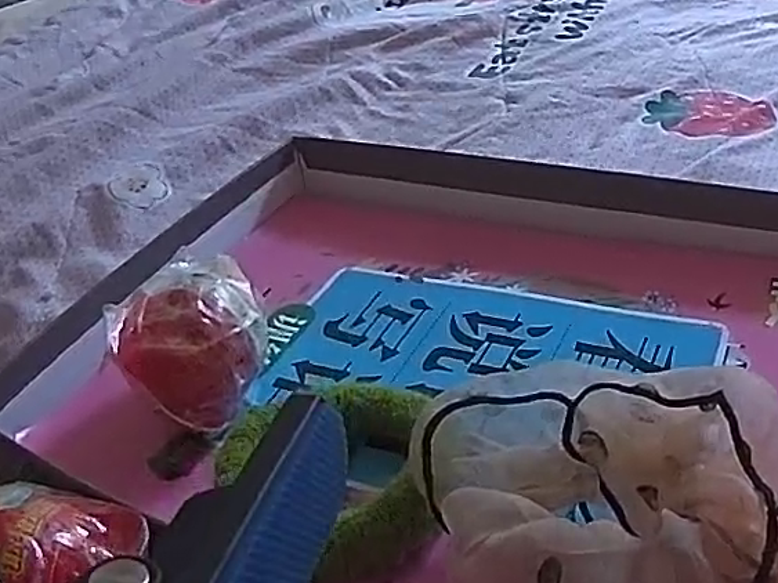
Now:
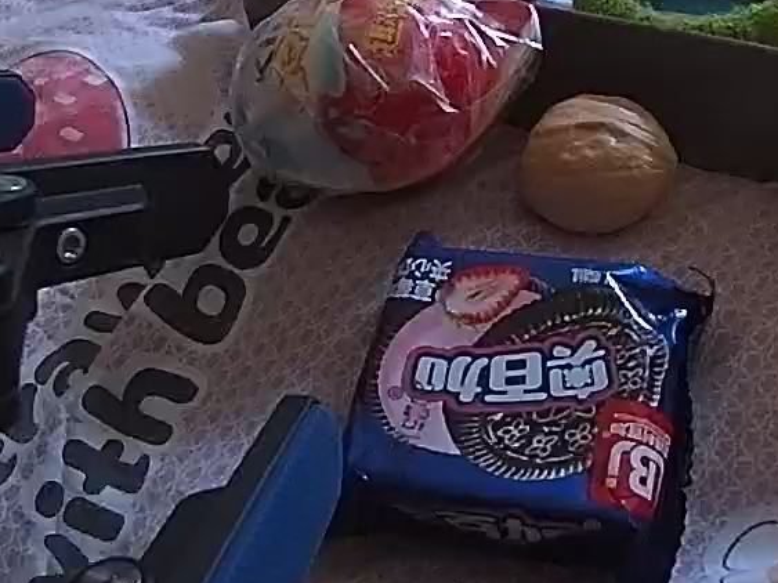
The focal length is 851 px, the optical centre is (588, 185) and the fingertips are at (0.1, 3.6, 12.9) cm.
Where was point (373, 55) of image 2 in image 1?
[6, 580]
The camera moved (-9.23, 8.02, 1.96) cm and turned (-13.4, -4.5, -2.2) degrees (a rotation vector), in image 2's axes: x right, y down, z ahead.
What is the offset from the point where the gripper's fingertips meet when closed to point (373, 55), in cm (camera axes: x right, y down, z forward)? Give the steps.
Match in image 1: (6, 580)
Lens distortion: too large to triangulate
Estimated depth ~ 17.0 cm
Right of the camera = (x - centre x) * depth / focal length = (373 - 588) * 17.0 / 851 = -4.3 cm
Down from the camera = (y - centre y) * depth / focal length = (55 - 185) * 17.0 / 851 = -2.6 cm
From the fingertips = (right, down, depth) - fingertips = (-4.3, -2.6, 17.0) - (0.1, 3.6, 12.9) = (-4.4, -6.2, 4.1) cm
Is that point where the fingertips would close? no
